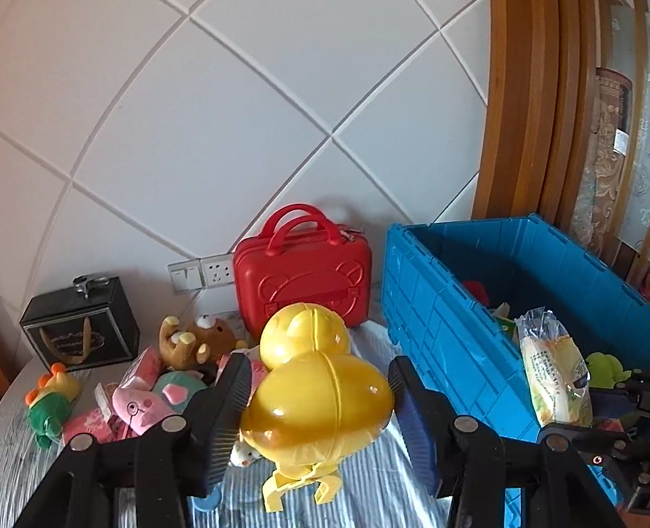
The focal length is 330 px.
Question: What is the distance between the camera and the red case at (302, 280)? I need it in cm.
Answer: 64.6cm

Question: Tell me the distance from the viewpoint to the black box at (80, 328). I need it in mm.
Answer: 548mm

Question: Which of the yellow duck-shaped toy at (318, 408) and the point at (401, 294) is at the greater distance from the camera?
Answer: the point at (401, 294)

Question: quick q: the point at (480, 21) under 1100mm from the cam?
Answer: yes

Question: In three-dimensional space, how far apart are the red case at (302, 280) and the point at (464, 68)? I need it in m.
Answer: 0.670m

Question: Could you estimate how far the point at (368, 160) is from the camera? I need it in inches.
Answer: 28.8in

